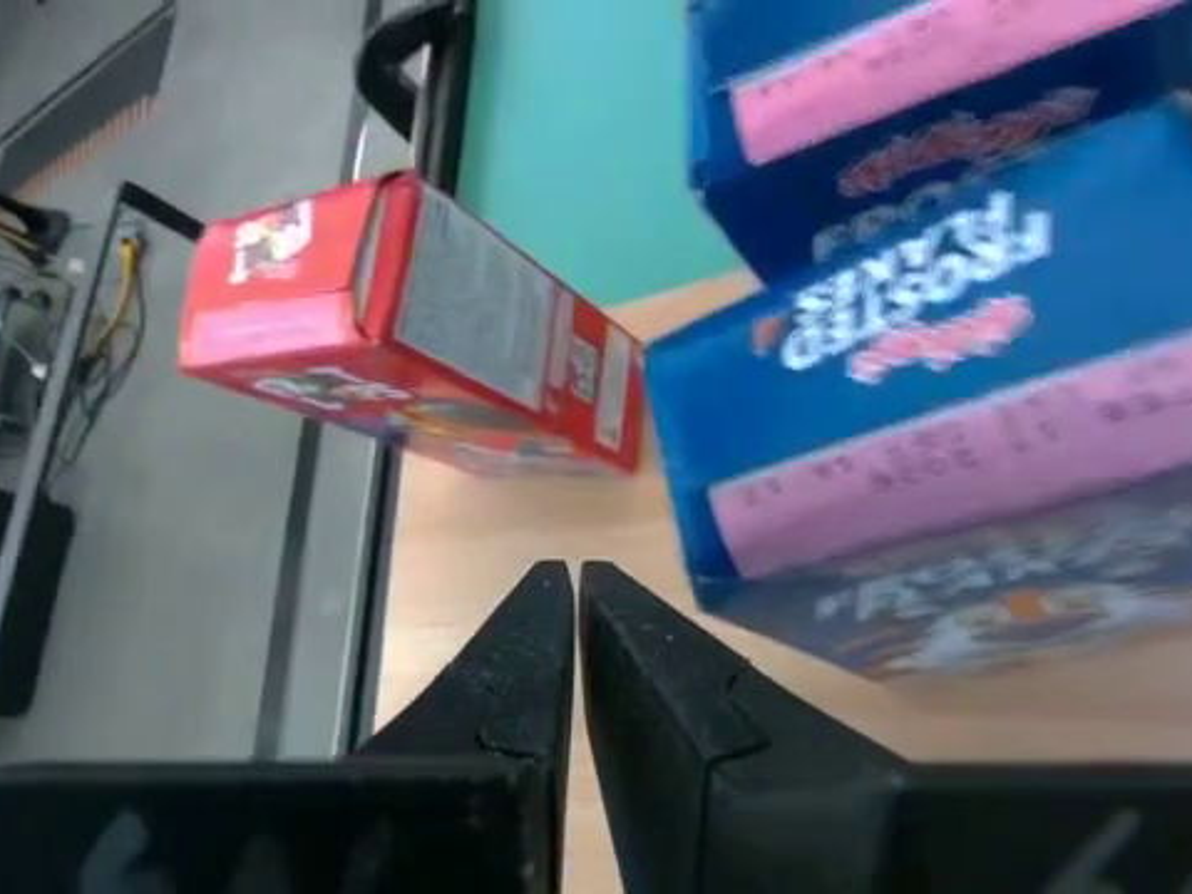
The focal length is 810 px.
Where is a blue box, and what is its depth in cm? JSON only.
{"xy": [1026, 356], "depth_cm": 8.5}
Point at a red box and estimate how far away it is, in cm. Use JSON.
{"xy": [376, 314], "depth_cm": 16.6}
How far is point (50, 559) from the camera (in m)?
2.309
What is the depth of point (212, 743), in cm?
172.0
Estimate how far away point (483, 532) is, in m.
0.287
